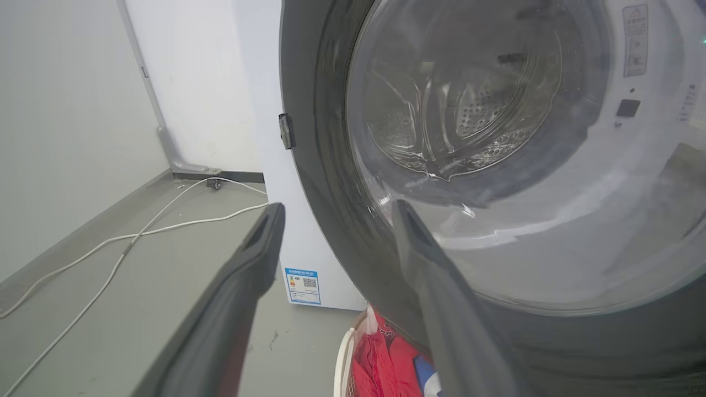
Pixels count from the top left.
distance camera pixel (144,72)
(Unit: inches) I'd say 38.4 inches.
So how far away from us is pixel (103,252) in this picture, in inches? Around 32.4 inches.
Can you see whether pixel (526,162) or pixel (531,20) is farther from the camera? Pixel (526,162) lies farther out.
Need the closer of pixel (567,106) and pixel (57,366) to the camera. Closer: pixel (567,106)
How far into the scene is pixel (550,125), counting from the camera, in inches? Around 14.8 inches.
